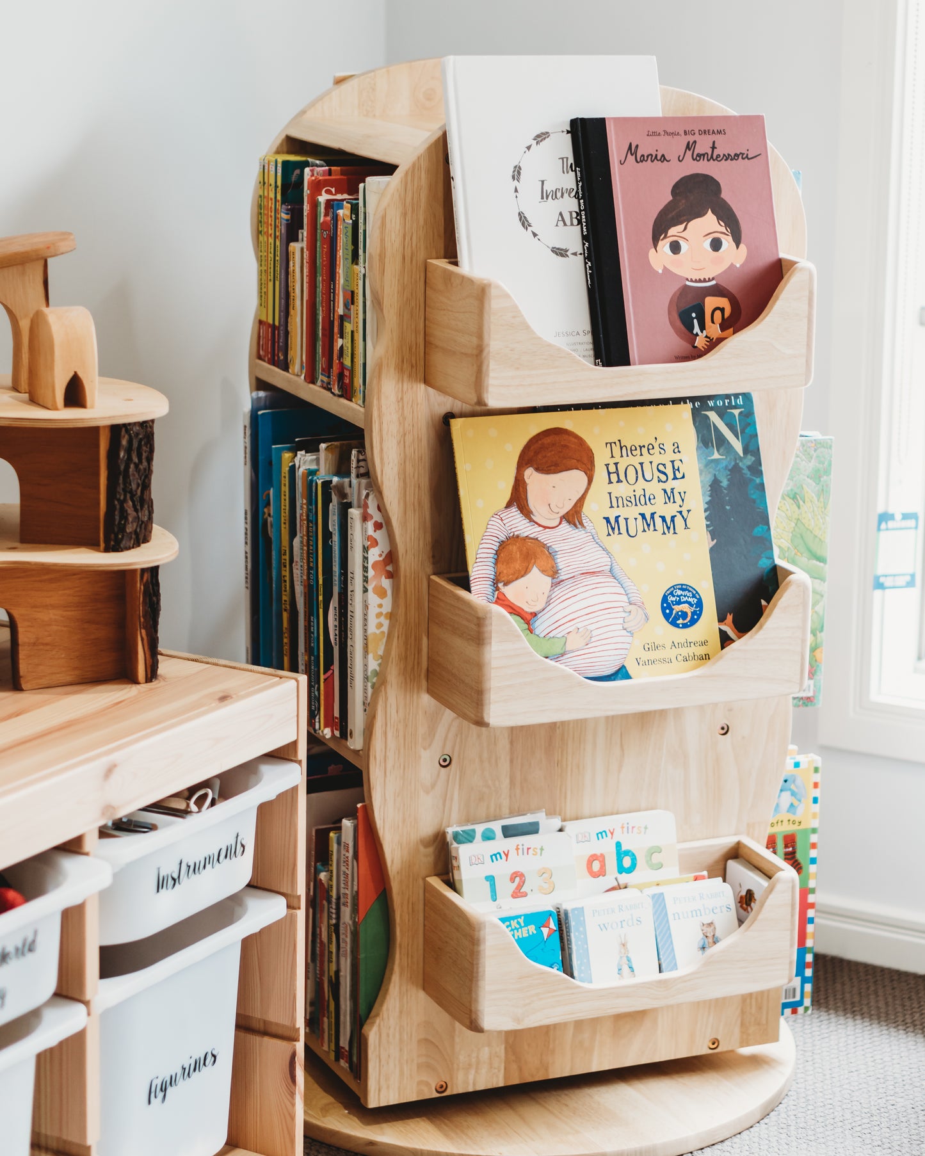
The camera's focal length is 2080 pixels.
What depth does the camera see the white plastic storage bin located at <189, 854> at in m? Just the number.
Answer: 1.90
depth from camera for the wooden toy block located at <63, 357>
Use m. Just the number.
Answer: 1.88
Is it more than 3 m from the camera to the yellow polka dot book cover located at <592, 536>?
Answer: No.
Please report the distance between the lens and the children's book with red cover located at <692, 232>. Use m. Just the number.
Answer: 2.10
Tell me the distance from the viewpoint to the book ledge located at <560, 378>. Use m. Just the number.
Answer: 2.02
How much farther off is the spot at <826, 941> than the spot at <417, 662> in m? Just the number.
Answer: 0.62
